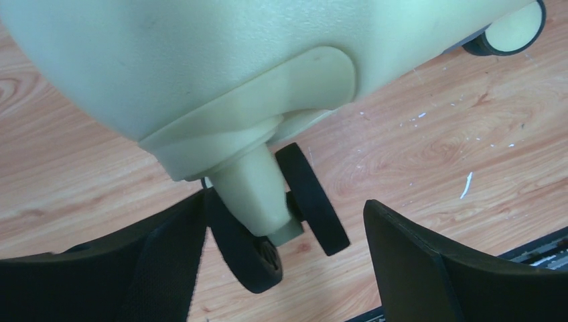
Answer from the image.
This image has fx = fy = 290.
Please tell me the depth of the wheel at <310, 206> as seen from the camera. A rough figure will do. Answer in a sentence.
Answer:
I'd say 5 inches.
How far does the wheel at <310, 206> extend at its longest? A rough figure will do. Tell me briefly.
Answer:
2 inches, roughly.
